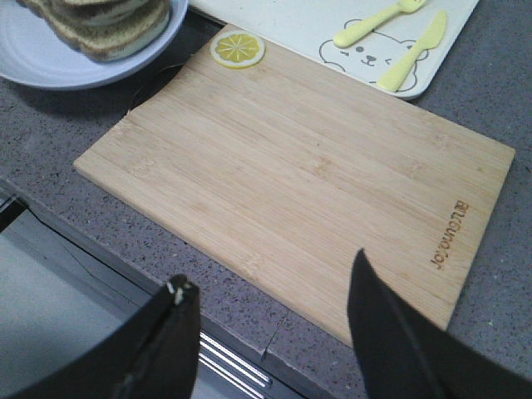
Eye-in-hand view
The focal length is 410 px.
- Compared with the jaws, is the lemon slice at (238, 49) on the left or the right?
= left
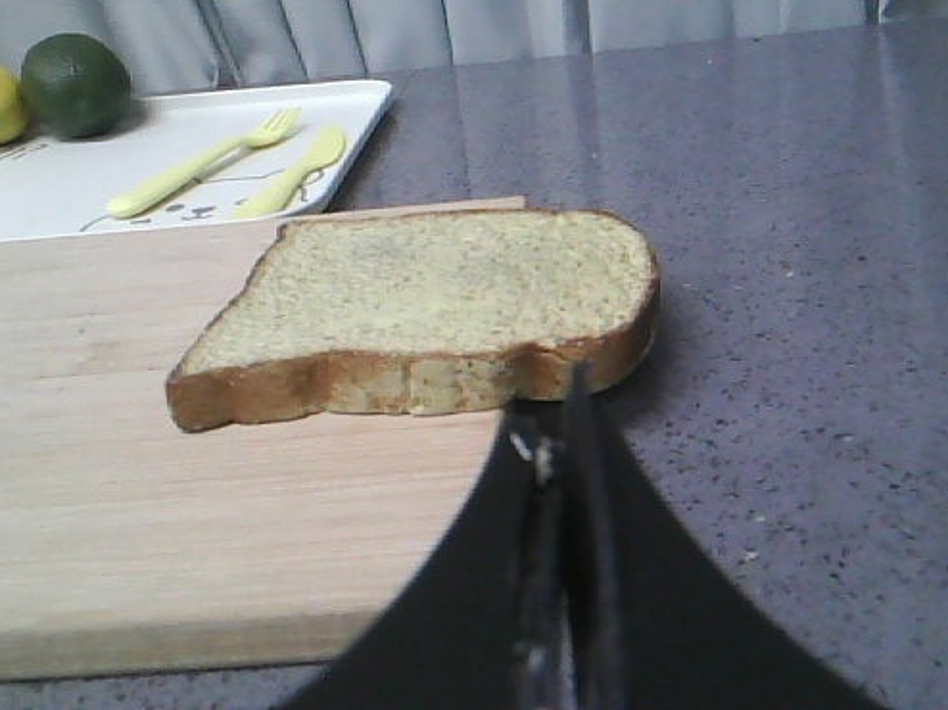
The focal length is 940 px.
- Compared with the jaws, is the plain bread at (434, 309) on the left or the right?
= left
